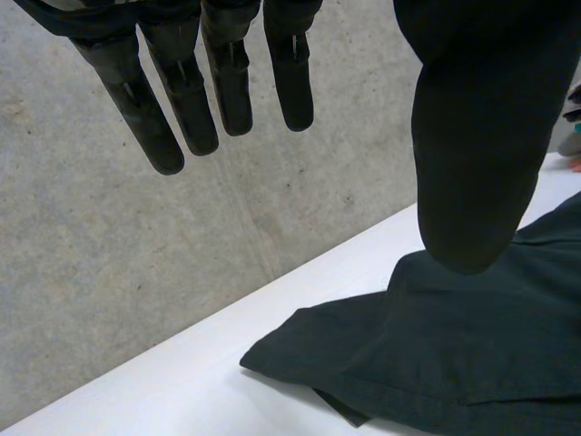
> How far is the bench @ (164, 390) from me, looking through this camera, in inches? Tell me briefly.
From the viewpoint of this photo, the bench @ (164, 390) is 17.1 inches away.
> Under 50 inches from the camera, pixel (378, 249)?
Yes.
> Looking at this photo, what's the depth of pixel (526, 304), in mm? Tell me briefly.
The distance between the lens and pixel (526, 304) is 324 millimetres.
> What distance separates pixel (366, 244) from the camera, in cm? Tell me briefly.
Pixel (366, 244) has a depth from the camera of 66.0 centimetres.
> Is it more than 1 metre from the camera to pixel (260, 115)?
No.
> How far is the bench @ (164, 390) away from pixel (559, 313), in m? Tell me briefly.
Measured point to point, the bench @ (164, 390) and pixel (559, 313) are 0.428 metres apart.
